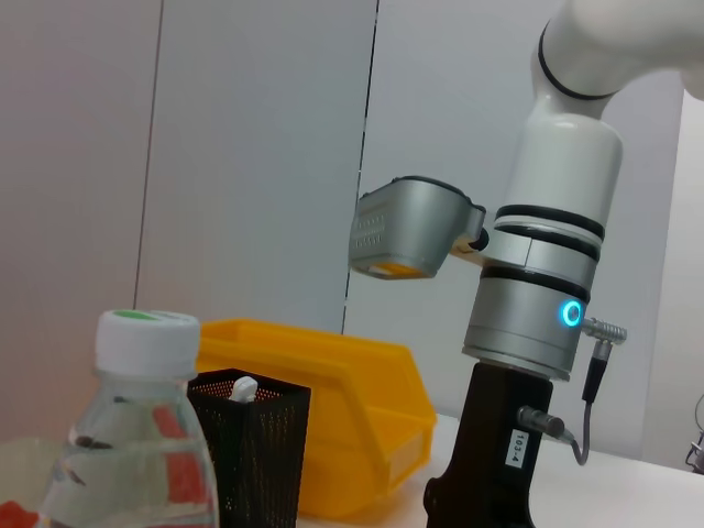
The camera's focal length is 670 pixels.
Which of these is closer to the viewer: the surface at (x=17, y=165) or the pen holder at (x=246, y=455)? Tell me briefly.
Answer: The pen holder at (x=246, y=455) is the nearer one.
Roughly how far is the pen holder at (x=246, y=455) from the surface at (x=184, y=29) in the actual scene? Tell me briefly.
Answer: I'd say 16.3 inches.
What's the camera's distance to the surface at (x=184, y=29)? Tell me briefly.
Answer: About 24.7 inches from the camera.
